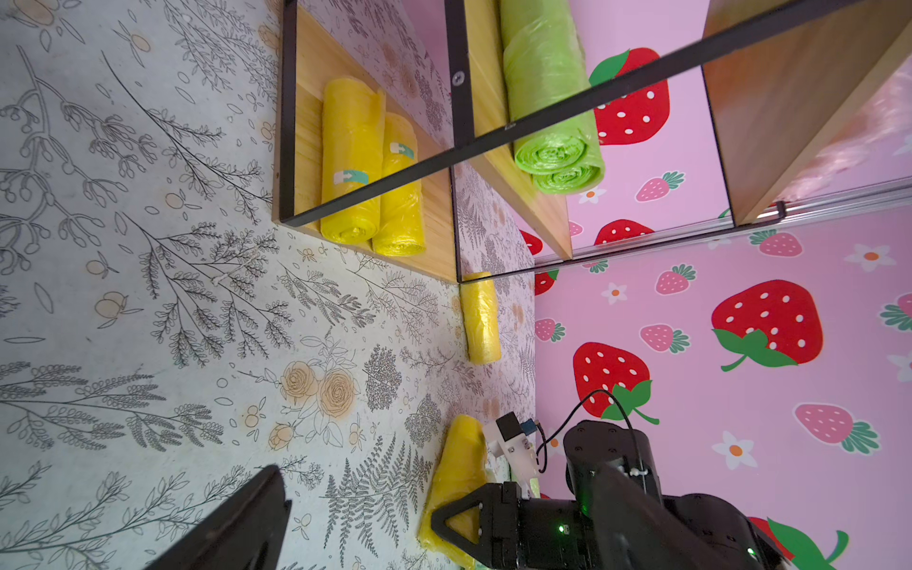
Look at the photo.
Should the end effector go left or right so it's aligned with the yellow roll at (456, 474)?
right
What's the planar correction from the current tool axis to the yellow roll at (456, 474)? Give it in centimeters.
right: 1.3, down: 25.1
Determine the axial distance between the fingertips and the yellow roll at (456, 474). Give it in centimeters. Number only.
17.9
